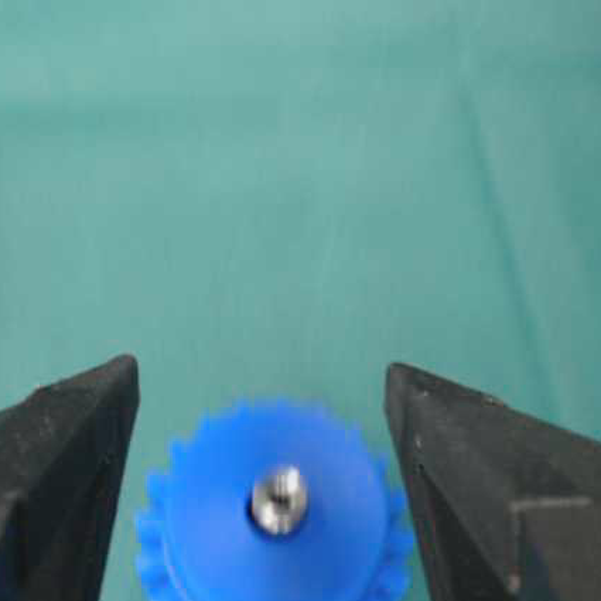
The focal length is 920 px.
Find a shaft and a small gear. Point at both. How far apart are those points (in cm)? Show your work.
Shaft: at (280, 498), depth ≈ 19.6 cm
Small gear: at (273, 539), depth ≈ 19.5 cm
Offset across the image ≈ 0.9 cm
Depth offset = 19.6 - 19.5 = 0.1 cm
Distance = sqrt(offset across the image^2 + depth offset^2) = sqrt(0.9^2 + 0.1^2) = 0.9 cm
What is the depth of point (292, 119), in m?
0.304
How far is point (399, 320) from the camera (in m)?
0.270
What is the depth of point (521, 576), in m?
0.094
